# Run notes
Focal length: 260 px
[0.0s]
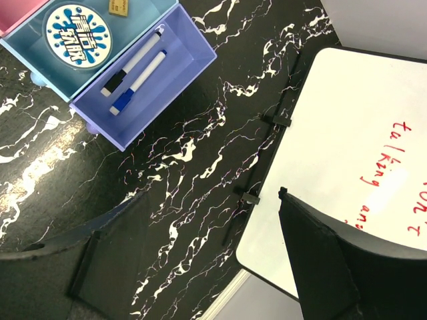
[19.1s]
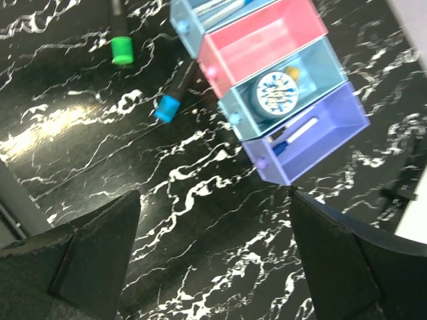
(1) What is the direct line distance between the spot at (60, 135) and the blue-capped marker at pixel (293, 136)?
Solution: 34.9 cm
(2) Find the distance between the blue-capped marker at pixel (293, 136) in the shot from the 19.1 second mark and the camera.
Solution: 42.5 cm
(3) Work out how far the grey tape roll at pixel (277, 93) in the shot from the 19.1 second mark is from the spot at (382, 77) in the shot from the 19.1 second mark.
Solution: 27.4 cm
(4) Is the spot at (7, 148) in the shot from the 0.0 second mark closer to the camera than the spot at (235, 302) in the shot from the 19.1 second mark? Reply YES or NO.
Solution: YES
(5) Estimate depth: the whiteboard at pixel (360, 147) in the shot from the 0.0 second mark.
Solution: 40.6 cm
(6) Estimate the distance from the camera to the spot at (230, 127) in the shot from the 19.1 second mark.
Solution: 41.7 cm
